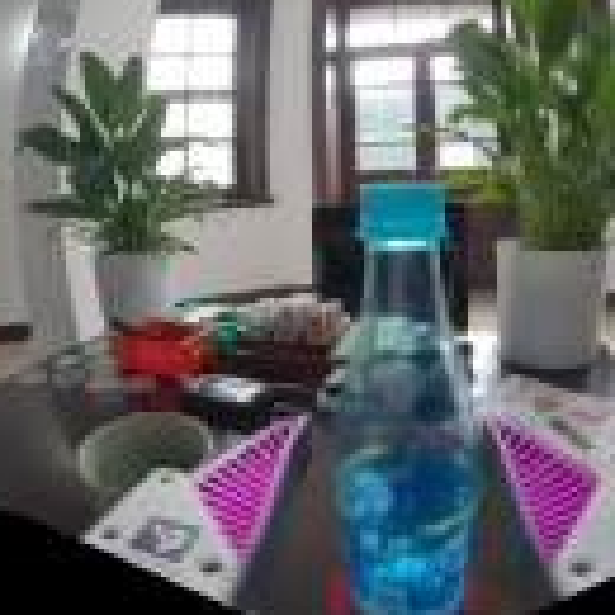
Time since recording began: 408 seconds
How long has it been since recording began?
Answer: It has been 408 seconds since recording began.
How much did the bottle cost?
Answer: I can't tell from the photo.
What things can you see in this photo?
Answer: A bottle with a blue label and cap, a pale green cup, two potted plants, a red container, a dark screen, some papers, windows and the gripper's two fingers.
When you look at this photo, can you tell me which of the two, the point at 309,555 or the point at 395,371, is positioned farther away from the camera that took it?
Answer: point at 309,555
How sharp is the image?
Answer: It is rather blurry and low in resolution, so fine details are hard to make out.
